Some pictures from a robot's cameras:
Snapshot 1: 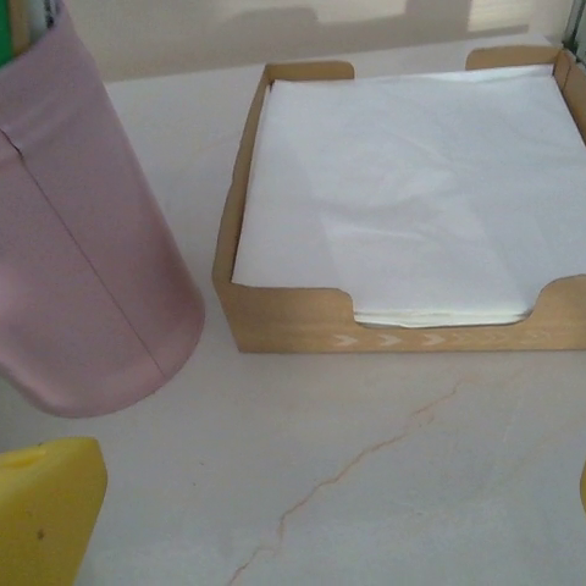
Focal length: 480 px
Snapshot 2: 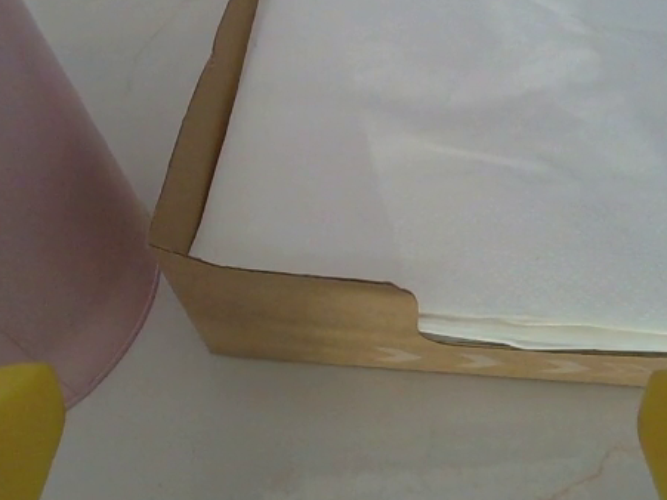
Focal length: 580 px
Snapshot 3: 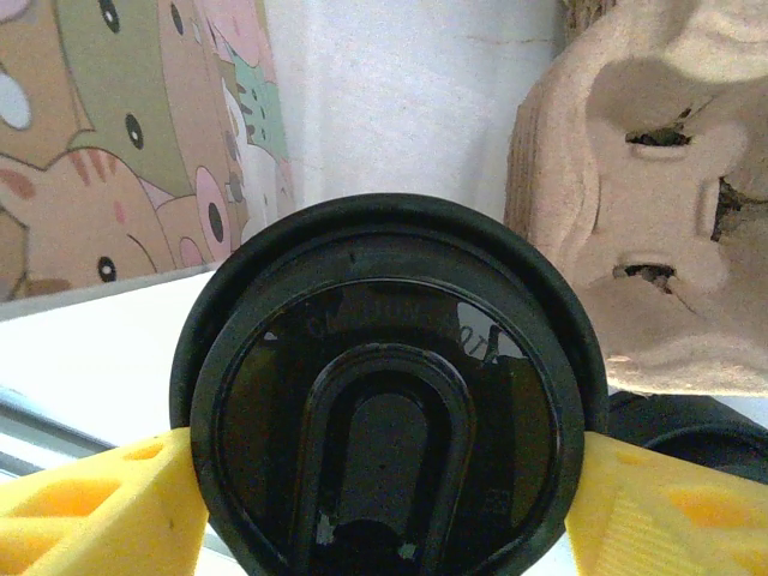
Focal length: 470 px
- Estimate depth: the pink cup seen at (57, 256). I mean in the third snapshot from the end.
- 6.5in
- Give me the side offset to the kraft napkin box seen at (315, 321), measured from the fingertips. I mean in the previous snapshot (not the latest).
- 0.3in to the left
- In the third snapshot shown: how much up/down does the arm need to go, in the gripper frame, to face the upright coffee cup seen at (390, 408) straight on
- 0.7in up
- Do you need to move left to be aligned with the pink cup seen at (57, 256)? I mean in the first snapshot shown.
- Yep
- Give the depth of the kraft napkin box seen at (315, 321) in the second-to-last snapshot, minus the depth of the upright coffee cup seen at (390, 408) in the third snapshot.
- 2.4in
